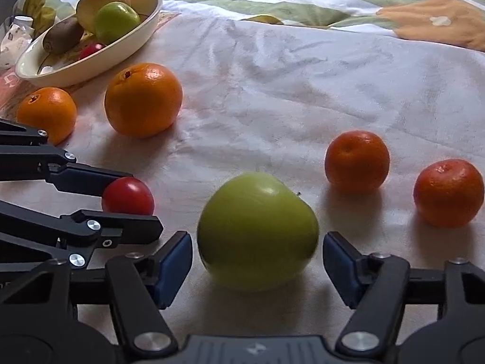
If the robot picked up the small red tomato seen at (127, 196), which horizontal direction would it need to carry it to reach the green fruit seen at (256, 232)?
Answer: Right
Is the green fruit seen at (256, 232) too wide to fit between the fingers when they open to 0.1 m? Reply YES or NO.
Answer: NO
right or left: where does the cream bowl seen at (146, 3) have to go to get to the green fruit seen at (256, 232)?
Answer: Right
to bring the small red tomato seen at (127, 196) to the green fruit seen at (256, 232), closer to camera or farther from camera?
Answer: Closer
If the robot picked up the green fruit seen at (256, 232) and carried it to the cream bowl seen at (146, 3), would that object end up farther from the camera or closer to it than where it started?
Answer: Farther
